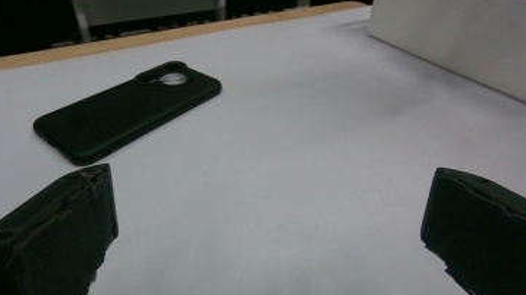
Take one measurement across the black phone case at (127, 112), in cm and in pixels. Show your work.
Actual size ~ 16.1 cm
Edges: (52, 145), (210, 77)
Size in pixels = sqrt((210 - 52)**2 + (145 - 77)**2) = 172 px
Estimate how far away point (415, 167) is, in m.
0.249
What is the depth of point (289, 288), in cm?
17.0
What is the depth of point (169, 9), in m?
1.684
